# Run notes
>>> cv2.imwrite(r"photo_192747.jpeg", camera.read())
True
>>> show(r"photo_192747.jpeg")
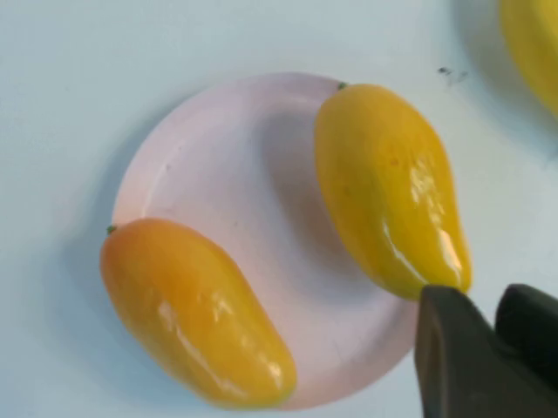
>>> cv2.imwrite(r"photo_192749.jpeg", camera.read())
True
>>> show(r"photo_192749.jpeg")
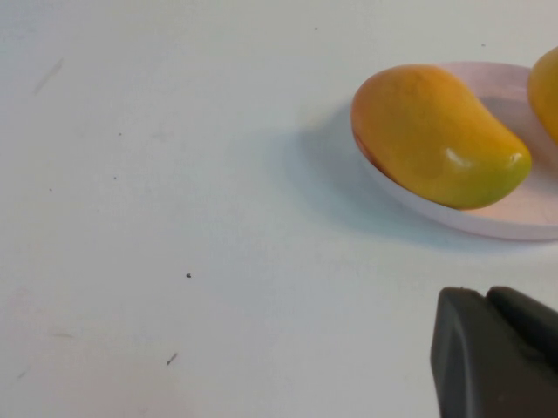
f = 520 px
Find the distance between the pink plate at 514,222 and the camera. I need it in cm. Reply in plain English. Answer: Somewhere near 28.3 cm.
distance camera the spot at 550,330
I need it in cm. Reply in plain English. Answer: Its depth is about 9.1 cm.
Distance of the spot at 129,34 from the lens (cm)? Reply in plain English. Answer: It's about 50.8 cm away.
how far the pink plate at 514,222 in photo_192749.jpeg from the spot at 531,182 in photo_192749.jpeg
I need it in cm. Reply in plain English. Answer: Straight line: 6.0 cm.
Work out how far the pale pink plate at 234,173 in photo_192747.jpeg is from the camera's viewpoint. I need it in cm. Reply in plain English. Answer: Maybe 32.2 cm.
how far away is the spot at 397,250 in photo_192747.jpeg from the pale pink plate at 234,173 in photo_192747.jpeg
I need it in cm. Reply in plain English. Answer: 12.0 cm
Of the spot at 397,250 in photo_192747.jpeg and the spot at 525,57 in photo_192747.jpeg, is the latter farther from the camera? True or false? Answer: True
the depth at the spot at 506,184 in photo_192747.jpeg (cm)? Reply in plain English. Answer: 30.8 cm.
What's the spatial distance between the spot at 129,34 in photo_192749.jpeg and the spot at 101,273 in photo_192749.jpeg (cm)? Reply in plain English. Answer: Straight line: 30.6 cm.
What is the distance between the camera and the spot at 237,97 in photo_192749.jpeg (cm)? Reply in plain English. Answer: 42.0 cm.
